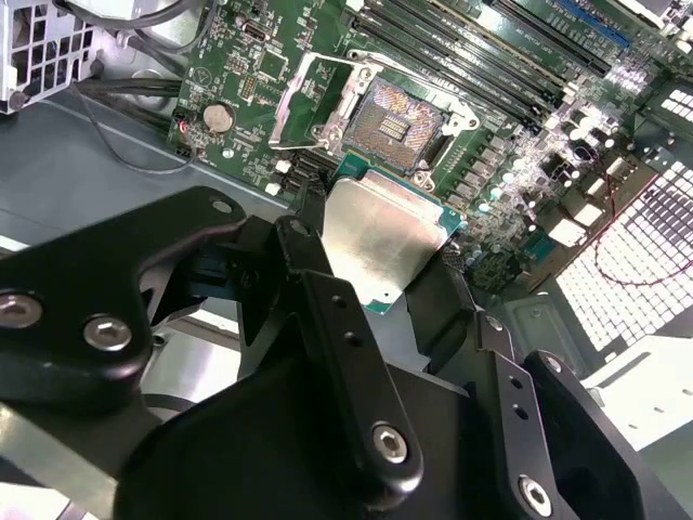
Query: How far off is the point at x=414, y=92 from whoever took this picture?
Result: About 11.3 inches
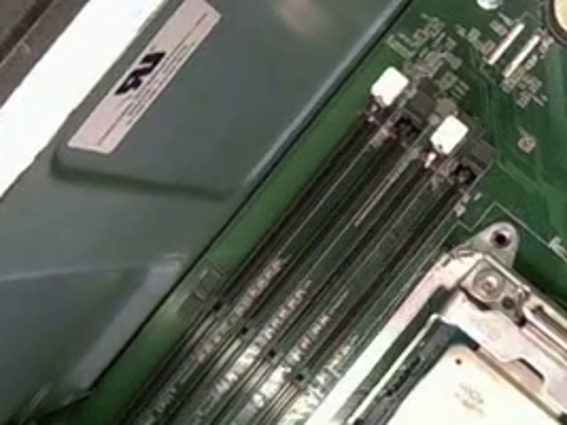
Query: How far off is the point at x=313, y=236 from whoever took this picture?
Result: About 9.4 inches
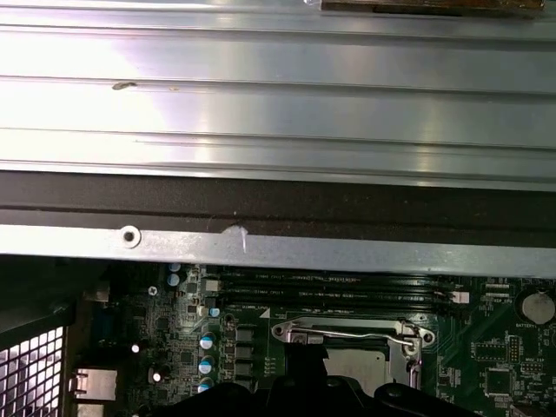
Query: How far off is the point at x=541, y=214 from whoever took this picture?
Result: About 2.9 inches
